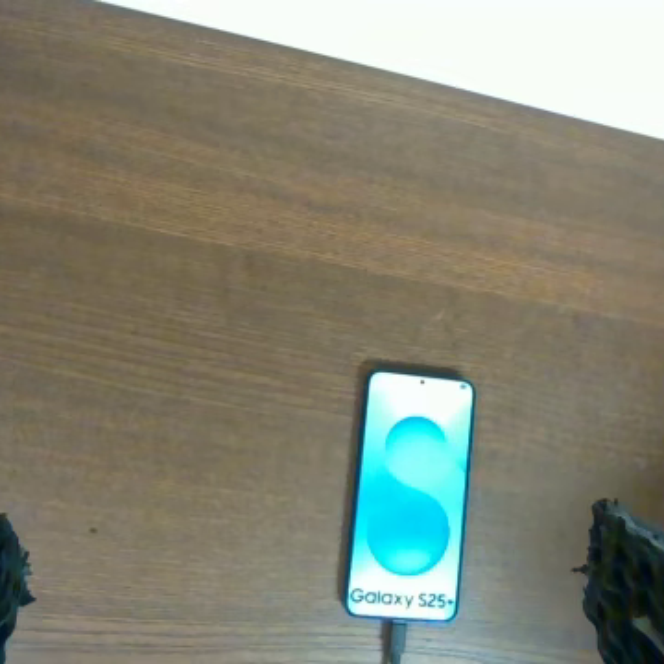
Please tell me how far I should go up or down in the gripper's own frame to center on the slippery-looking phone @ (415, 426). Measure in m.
0.161m down.
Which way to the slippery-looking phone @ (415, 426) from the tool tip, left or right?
Right.
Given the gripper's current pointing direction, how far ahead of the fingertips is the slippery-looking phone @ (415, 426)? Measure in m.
Approximately 0.262m.
